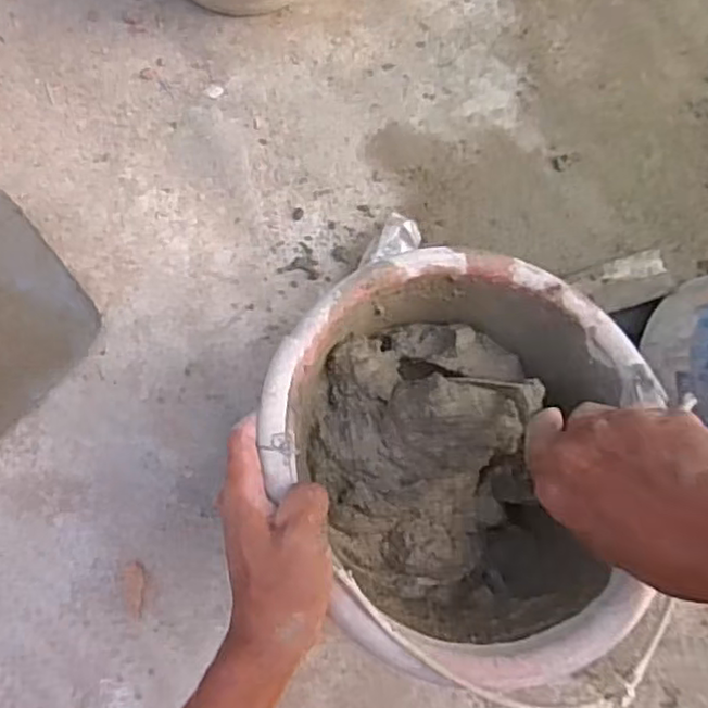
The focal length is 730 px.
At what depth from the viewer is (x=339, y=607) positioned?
0.429 m

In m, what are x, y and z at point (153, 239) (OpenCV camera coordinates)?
(-0.177, -0.100, 0.606)

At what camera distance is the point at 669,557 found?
0.354 metres

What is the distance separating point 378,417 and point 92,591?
0.264m

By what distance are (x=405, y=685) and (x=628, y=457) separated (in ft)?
0.983

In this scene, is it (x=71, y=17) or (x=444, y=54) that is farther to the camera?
(x=444, y=54)

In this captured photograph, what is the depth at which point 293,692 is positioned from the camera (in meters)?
0.565

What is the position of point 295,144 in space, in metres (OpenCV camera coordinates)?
(-0.057, -0.194, 0.656)

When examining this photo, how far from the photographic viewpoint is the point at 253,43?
66.9 centimetres

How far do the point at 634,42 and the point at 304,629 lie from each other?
659 mm

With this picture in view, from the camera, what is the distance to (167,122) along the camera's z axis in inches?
24.96

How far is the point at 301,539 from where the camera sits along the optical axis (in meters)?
0.403

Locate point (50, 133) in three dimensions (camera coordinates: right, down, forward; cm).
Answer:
(-28.0, -20.3, 61.6)

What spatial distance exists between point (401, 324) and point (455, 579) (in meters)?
0.177

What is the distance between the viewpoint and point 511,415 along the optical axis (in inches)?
19.54

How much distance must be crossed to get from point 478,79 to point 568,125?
0.308 feet

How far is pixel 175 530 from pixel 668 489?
1.166 ft

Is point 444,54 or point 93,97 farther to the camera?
point 444,54

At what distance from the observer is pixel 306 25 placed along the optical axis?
2.254 feet

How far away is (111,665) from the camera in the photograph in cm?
54.4
